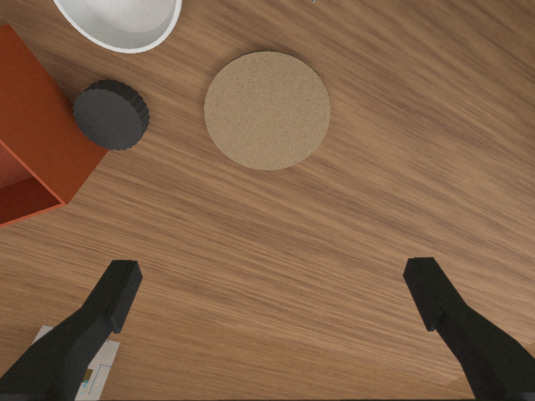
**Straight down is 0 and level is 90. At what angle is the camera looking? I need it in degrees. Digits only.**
39

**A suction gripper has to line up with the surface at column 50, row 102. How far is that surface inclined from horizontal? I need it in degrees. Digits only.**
90

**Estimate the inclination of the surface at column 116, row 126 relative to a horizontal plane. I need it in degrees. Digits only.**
0

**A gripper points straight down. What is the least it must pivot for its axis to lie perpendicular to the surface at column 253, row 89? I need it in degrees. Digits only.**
0

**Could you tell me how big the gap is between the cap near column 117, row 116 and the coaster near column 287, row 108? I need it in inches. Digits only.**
1.8

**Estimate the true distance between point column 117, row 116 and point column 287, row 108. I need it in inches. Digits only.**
5.3

